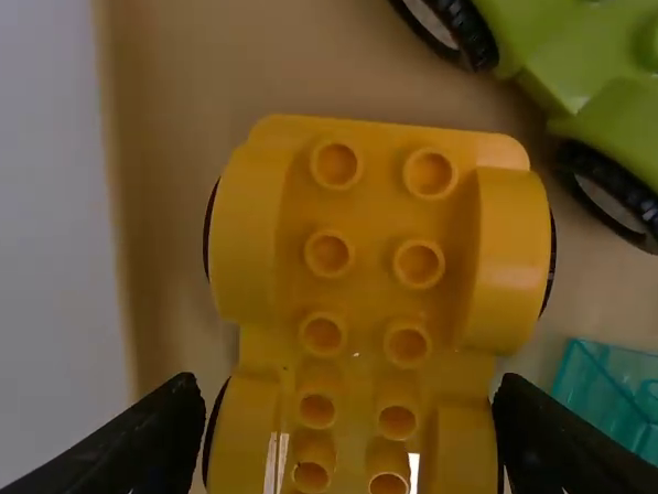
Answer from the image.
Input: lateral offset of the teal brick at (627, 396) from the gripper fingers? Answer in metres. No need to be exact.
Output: 0.06 m to the right
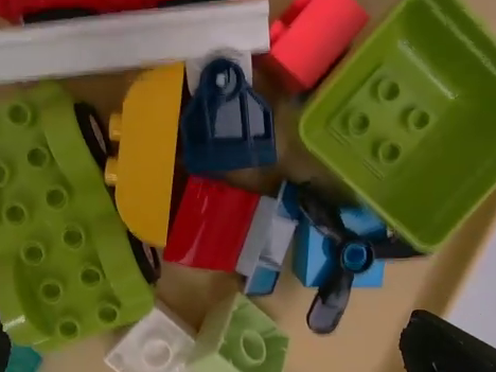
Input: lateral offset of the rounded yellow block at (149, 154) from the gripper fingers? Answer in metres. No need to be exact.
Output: 0.02 m to the left
